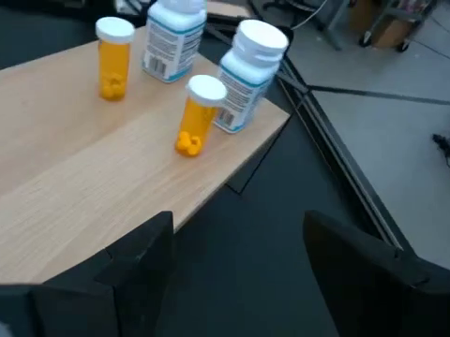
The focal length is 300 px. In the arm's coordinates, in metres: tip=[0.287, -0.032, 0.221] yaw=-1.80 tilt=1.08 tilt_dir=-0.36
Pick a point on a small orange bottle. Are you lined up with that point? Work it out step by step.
Small orange bottle: at (205, 88)
Going straight down, the gripper lands at: (190, 296)
Error right in the picture ≈ -0.007 m (as if seen from straight overhead; perspective puts the point's pixel right of the landing spot)
Error up in the picture ≈ 0.113 m
Picture right, in the arm's axes = (cos(yaw), sin(yaw)) = (cos(-1.80), sin(-1.80)) = (-0.227, -0.974)
Picture up, in the arm's axes = (-sin(yaw), cos(yaw)) = (0.974, -0.227)
Move = error right · picture right + error up · picture up = -0.007 · (-0.227, -0.974) + 0.113 · (0.974, -0.227) = (0.112, -0.019) m
Target = tip + move = (0.287, -0.032) + (0.112, -0.019) = (0.399, -0.051) m
Distance to move = √(0.112² + (-0.019)²) = 0.114 m
Lined up (within 0.02 m)? 0.114 ≥ 0.02, so no
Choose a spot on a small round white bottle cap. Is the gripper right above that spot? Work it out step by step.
Small round white bottle cap: at (114, 29)
Going straight down, the gripper lands at: (190, 296)
Error right in the picture ≈ -0.074 m
Error up in the picture ≈ 0.159 m
Picture right, in the arm's axes = (cos(yaw), sin(yaw)) = (cos(-1.80), sin(-1.80)) = (-0.227, -0.974)
Picture up, in the arm's axes = (-sin(yaw), cos(yaw)) = (0.974, -0.227)
Move = error right · picture right + error up · picture up = -0.074 · (-0.227, -0.974) + 0.159 · (0.974, -0.227) = (0.172, 0.036) m
Target = tip + move = (0.287, -0.032) + (0.172, 0.036) = (0.459, 0.004) m
Distance to move = √(0.172² + 0.036²) = 0.176 m
Lined up (within 0.02 m)? 0.176 ≥ 0.02, so no
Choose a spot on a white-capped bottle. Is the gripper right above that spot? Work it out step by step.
White-capped bottle: at (249, 64)
Going straight down, the gripper lands at: (190, 296)
Error right in the picture ≈ 0.026 m
Error up in the picture ≈ 0.151 m
Picture right, in the arm's axes = (cos(yaw), sin(yaw)) = (cos(-1.80), sin(-1.80)) = (-0.227, -0.974)
Picture up, in the arm's axes = (-sin(yaw), cos(yaw)) = (0.974, -0.227)
Move = error right · picture right + error up · picture up = 0.026 · (-0.227, -0.974) + 0.151 · (0.974, -0.227) = (0.141, -0.060) m
Target = tip + move = (0.287, -0.032) + (0.141, -0.060) = (0.428, -0.092) m
Distance to move = √(0.141² + (-0.060)²) = 0.153 m
Lined up (within 0.02 m)? 0.153 ≥ 0.02, so no
